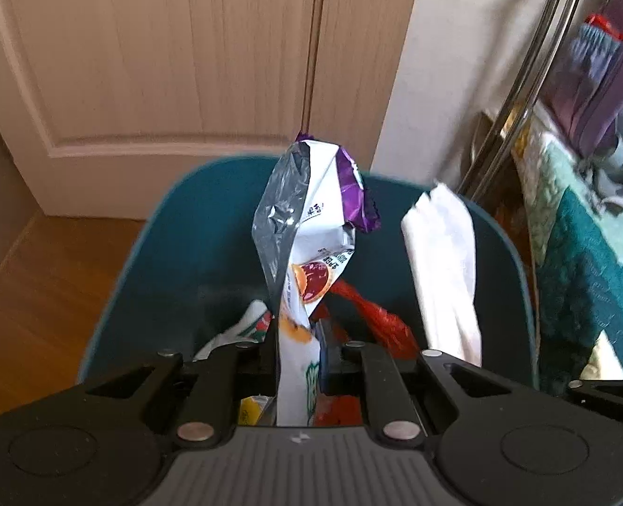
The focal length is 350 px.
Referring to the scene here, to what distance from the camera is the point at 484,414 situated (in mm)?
62

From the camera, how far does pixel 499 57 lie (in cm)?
47.7

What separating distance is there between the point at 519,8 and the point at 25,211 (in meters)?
1.20

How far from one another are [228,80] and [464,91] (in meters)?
0.41

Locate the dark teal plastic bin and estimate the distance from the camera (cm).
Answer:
(190, 231), 23.7 cm

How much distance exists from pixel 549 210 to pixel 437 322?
1.217ft

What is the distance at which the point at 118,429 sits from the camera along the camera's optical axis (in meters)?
0.06

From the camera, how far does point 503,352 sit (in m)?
0.18

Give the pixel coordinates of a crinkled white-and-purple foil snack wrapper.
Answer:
[307,231]

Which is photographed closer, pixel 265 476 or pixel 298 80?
pixel 265 476

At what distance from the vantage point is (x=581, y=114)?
1.221 feet

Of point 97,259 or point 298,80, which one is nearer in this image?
point 298,80

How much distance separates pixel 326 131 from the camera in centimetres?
56.6

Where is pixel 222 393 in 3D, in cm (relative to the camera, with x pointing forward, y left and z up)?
(7.3, 2.0, -3.2)

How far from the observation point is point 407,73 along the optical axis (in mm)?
558

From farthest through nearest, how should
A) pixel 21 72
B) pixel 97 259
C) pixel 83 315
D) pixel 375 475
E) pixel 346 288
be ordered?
pixel 97 259 → pixel 83 315 → pixel 21 72 → pixel 346 288 → pixel 375 475

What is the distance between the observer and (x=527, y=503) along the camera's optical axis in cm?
3.6

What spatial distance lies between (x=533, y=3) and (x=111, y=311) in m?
0.67

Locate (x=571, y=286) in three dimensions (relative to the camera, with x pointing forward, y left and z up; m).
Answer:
(0.312, -0.289, -0.039)
